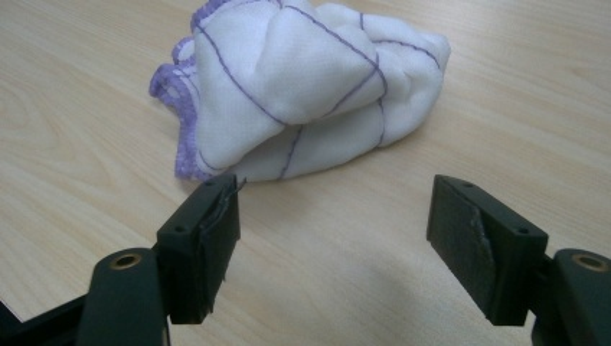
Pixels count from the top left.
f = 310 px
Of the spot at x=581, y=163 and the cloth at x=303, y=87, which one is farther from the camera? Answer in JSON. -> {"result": "spot at x=581, y=163"}
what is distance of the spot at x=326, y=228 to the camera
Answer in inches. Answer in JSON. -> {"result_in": 5.5}
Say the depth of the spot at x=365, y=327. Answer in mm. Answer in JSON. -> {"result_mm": 119}
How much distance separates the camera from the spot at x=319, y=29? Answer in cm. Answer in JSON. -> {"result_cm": 11.8}
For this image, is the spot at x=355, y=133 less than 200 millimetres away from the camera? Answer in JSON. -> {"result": true}
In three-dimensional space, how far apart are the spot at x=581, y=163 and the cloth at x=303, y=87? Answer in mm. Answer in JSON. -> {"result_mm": 143}
